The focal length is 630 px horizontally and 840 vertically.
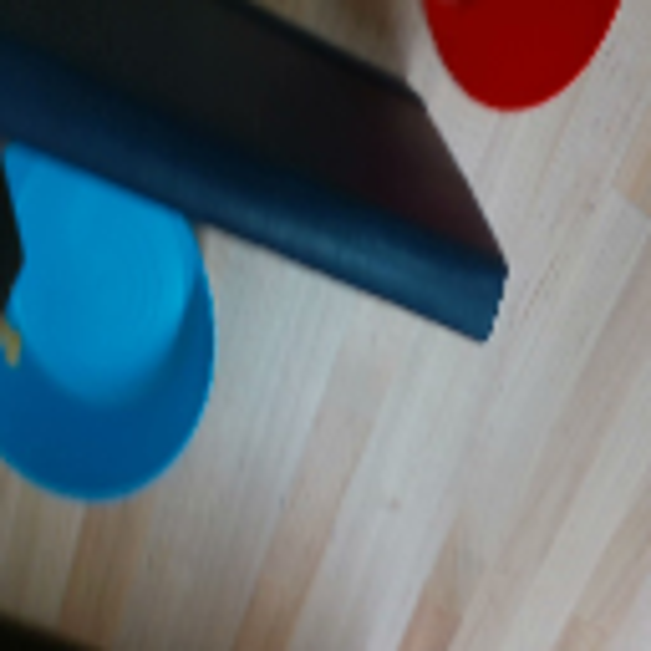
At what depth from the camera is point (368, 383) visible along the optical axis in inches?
13.03

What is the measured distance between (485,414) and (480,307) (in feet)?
0.580

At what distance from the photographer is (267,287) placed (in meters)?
0.313

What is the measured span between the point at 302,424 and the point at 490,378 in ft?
0.333

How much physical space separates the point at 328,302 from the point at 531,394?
4.56 inches

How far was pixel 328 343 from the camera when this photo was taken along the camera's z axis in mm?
323

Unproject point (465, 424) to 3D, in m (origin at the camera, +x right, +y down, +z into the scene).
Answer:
(0.075, 0.041, 0.340)

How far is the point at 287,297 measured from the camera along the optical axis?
315mm

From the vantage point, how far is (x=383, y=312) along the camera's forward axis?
320mm

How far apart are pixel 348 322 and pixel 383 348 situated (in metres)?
0.022

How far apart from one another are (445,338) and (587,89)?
10.9 cm

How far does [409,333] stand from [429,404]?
0.034 m

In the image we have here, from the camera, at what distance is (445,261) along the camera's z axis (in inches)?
6.71

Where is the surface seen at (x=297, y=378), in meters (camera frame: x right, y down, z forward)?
(-0.015, 0.022, 0.329)

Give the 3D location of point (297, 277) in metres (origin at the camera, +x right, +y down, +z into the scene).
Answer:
(-0.014, -0.018, 0.314)

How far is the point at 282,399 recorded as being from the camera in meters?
0.332

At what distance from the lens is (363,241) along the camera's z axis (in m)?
0.168

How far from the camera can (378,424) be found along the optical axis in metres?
0.339
